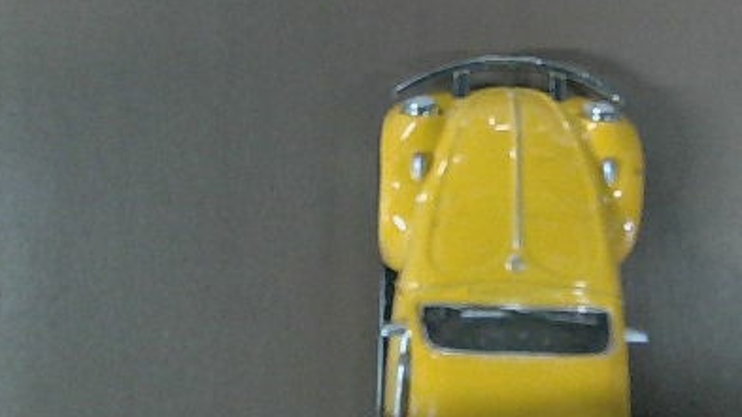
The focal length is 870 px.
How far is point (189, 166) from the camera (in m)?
0.181
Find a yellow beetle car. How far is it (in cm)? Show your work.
Location: (512, 168)
Edges: (381, 328), (625, 329)
Span in pixels = sqrt((625 - 381)^2 + (329 - 328)^2) = 244 px
Physical span: about 4.0 cm
Depth = focal length * physical span / span in pixels = 870 * 4.0 / 244 = 14.3 cm
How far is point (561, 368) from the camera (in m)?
0.137
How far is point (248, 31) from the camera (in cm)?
18.1
